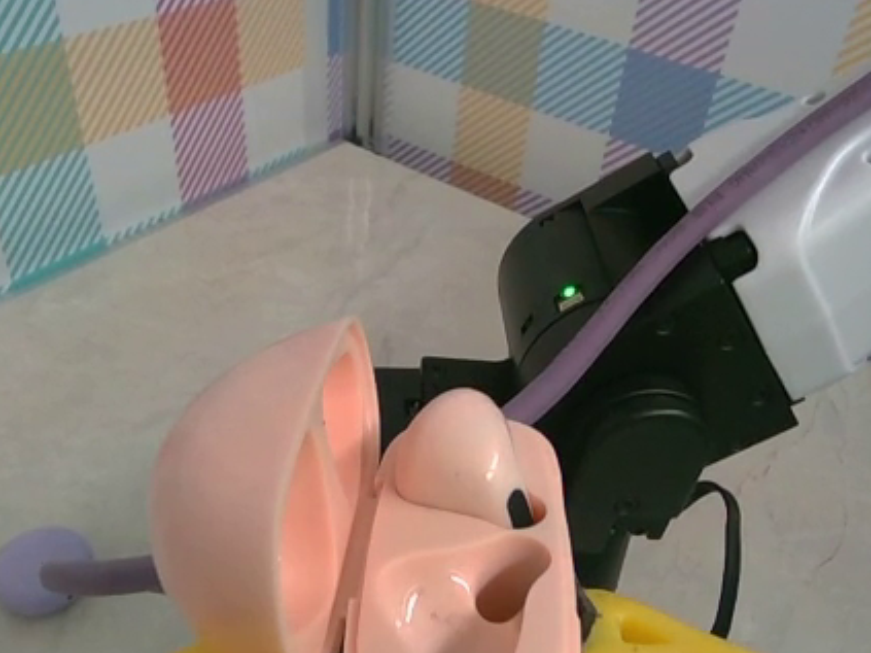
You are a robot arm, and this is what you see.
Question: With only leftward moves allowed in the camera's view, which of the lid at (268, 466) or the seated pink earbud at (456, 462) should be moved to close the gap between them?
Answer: the seated pink earbud

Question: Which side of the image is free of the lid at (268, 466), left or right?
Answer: right

